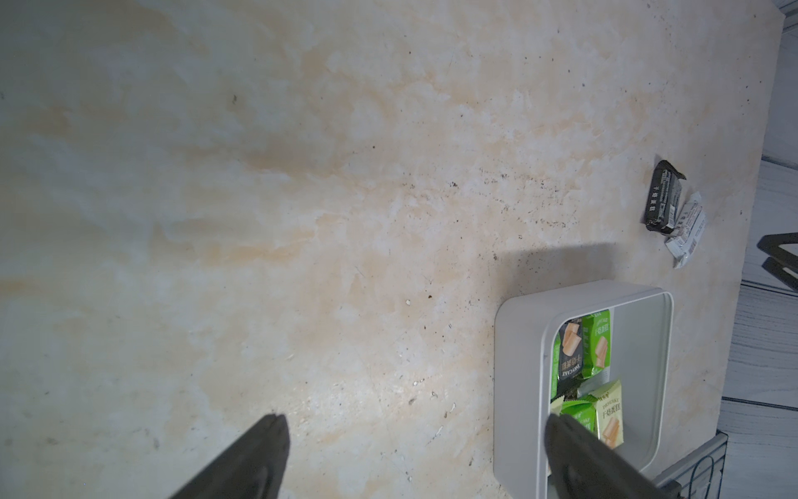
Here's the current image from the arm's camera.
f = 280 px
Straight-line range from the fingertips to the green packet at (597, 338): 0.283 m.
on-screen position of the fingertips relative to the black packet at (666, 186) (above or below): Below.
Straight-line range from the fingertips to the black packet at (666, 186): 0.419 m.
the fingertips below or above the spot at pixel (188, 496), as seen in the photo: Above.
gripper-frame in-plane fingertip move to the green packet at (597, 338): 0.202 m to the right, then 0.115 m down.
